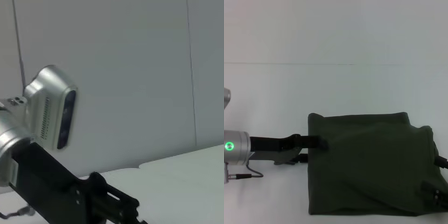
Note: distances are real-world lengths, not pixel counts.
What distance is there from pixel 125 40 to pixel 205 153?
0.990ft

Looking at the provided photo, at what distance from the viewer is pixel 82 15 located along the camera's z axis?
94.2 cm

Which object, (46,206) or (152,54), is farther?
(152,54)

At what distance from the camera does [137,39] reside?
1008 millimetres

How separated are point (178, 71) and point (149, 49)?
3.56 inches

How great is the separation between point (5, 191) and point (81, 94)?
22.7cm

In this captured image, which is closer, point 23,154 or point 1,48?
point 23,154

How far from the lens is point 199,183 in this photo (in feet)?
2.683

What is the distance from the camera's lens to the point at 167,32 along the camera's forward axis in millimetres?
1044

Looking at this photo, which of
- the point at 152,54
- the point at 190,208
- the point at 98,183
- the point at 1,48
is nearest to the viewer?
the point at 98,183

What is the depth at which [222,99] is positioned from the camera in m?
1.143

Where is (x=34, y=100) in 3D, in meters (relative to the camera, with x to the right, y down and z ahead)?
(-0.085, -0.013, 0.551)

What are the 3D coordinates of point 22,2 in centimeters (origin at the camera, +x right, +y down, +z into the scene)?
(-15.5, -19.2, 88.2)

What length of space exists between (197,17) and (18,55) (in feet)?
1.378

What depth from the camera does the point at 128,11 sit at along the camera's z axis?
0.992 metres

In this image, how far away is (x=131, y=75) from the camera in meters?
1.008

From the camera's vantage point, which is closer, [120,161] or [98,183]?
[98,183]

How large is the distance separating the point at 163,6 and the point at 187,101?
0.216 m

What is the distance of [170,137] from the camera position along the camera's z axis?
107.6cm

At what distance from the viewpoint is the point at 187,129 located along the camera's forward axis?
1.097m

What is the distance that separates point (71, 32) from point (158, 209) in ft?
1.298

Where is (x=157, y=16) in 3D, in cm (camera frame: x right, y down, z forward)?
(9.4, -20.0, 102.8)

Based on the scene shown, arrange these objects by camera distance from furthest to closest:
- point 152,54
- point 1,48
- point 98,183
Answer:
point 152,54 > point 1,48 > point 98,183
